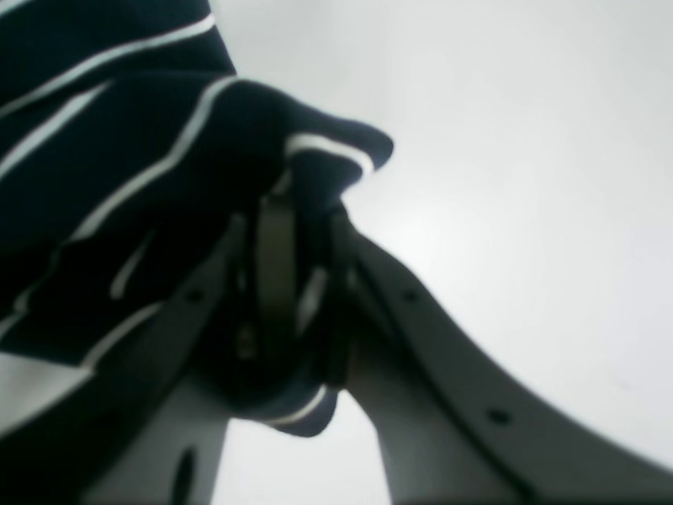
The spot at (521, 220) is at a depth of 23.3 cm.
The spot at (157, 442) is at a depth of 6.0 cm.
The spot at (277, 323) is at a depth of 9.5 cm.
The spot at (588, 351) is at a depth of 25.6 cm.
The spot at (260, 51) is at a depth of 18.2 cm.
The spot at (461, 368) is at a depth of 6.7 cm.
